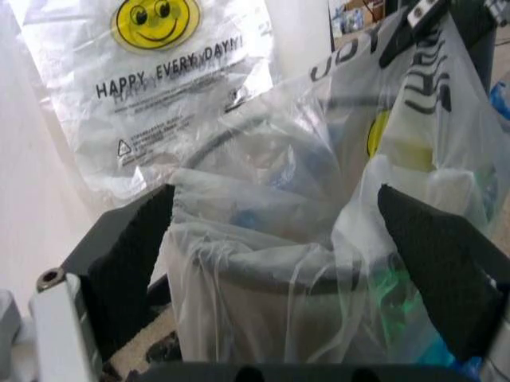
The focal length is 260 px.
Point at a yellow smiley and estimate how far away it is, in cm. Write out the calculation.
Location: (144, 24)
Opposite edges: (111, 25), (198, 25)
Span in pixels = 198 − 111 = 87 px
Real span ≈ 12.2 cm
Distance from the camera = focal length × real span ÷ span in pixels = 260 × 12.2 ÷ 87 = 36.5 cm
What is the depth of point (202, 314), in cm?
14.7
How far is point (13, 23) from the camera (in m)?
0.294
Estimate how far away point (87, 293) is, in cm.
7.5
